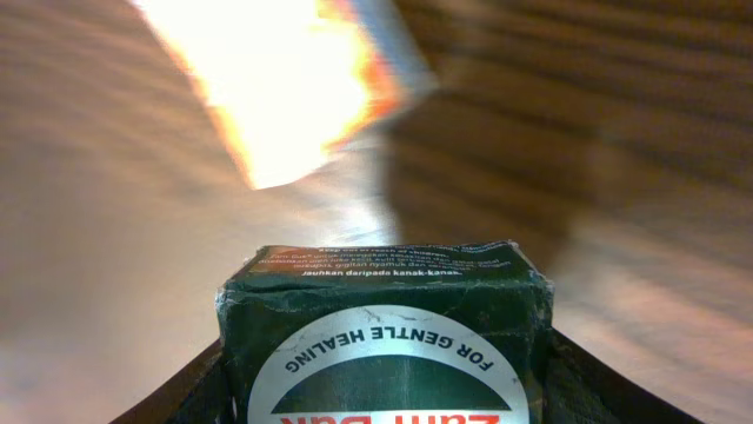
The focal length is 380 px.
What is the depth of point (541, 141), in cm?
10.5
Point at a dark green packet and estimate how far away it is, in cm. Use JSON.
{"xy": [393, 335], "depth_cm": 6.8}
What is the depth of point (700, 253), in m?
0.101
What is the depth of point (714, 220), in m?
0.097
